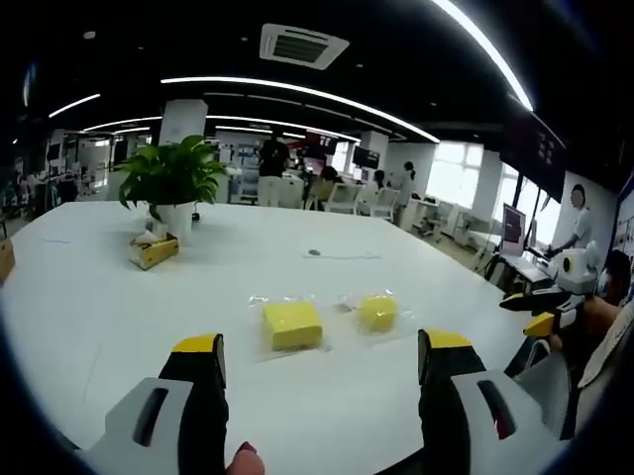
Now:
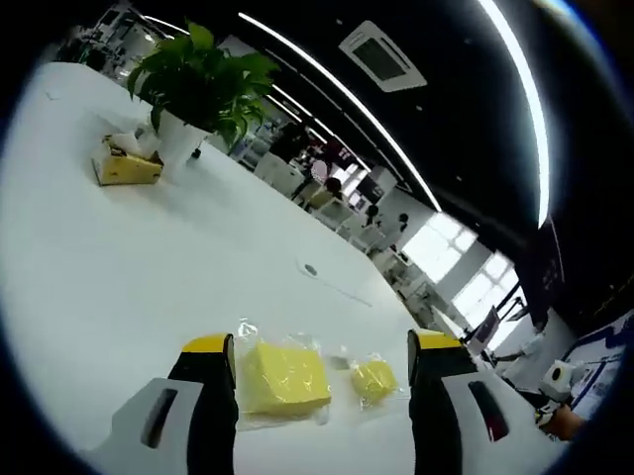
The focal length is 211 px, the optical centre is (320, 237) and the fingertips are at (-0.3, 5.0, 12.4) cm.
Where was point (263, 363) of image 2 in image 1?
[266, 314]
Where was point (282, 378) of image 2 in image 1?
[281, 319]
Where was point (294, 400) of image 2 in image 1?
[288, 329]
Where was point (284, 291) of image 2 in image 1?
[290, 275]
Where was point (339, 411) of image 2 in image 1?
[343, 340]
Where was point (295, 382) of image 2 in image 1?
[291, 320]
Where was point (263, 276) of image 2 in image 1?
[272, 272]
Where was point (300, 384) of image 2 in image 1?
[293, 320]
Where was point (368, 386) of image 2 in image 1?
[370, 318]
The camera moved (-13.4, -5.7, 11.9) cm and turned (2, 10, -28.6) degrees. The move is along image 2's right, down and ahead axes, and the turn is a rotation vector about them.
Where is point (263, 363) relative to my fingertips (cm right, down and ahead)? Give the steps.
Match in image 1: (266, 314)
Lens distortion: too large to triangulate
Estimated depth ≈ 17.0 cm
Right of the camera ≈ -5.5 cm
Down from the camera ≈ 12.1 cm
From the fingertips = (right, down, depth) - fingertips = (-5.5, 12.1, 17.0) - (-0.3, 5.0, 12.4) = (-5.2, 7.1, 4.6) cm
Between the fingers? no
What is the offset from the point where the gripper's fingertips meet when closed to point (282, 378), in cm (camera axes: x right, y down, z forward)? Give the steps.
Match in image 1: (281, 319)
Lens distortion: too large to triangulate
Estimated depth ≈ 16.8 cm
Right of the camera ≈ -3.7 cm
Down from the camera ≈ 13.6 cm
From the fingertips = (right, down, depth) - fingertips = (-3.7, 13.6, 16.8) - (-0.3, 5.0, 12.4) = (-3.4, 8.6, 4.4) cm
Between the fingers? no
